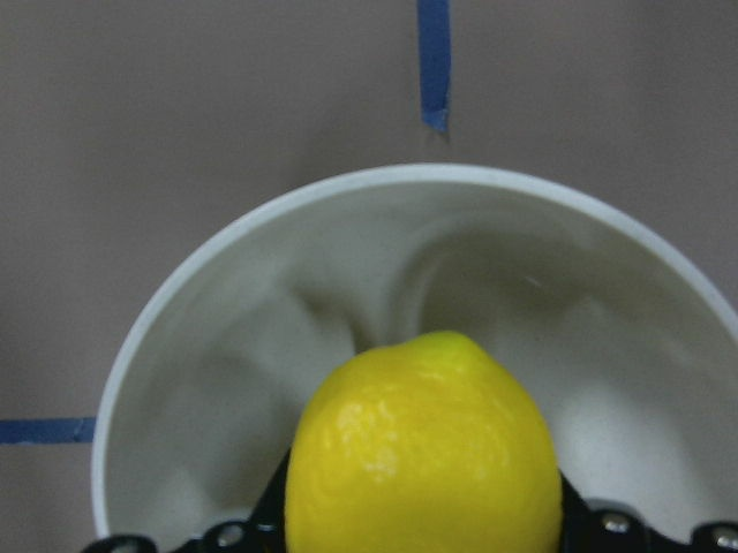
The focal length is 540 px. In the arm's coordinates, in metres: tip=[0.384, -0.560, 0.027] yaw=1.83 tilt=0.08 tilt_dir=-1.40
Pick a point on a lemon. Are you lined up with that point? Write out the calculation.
Lemon: pixel (423, 448)
Where the gripper would land: (412, 431)
Error right in the picture: about 0.004 m
Error up in the picture: about 0.023 m (measured parallel to the ground, though from here the point appears below the landing spot)
Picture right, in the arm's axes = (cos(yaw), sin(yaw)) = (cos(1.83), sin(1.83)) = (-0.256, 0.967)
Picture up, in the arm's axes = (-sin(yaw), cos(yaw)) = (-0.967, -0.256)
Move = error right * picture right + error up * picture up = 0.004 * (-0.256, 0.967) + 0.023 * (-0.967, -0.256) = (-0.023, -0.002) m
New position = tip + move = (0.384, -0.560) + (-0.023, -0.002) = (0.361, -0.562) m
Length of the move = sqrt((-0.023)^2 + (-0.002)^2) = 0.023 m
Lined up (within 0.02 m)? 0.023 >= 0.02, so no
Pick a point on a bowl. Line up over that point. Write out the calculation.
Bowl: pixel (608, 325)
Where the gripper would land: (412, 431)
Error right in the picture: about 0.065 m
Error up in the picture: about 0.039 m
Picture right, in the arm's axes = (cos(yaw), sin(yaw)) = (cos(1.83), sin(1.83)) = (-0.256, 0.967)
Picture up, in the arm's axes = (-sin(yaw), cos(yaw)) = (-0.967, -0.256)
Move = error right * picture right + error up * picture up = 0.065 * (-0.256, 0.967) + 0.039 * (-0.967, -0.256) = (-0.054, 0.053) m
New position = tip + move = (0.384, -0.560) + (-0.054, 0.053) = (0.330, -0.507) m
Length of the move = sqrt((-0.054)^2 + 0.053^2) = 0.076 m
Lined up before moving (within 0.02 m)? 0.076 >= 0.02, so no
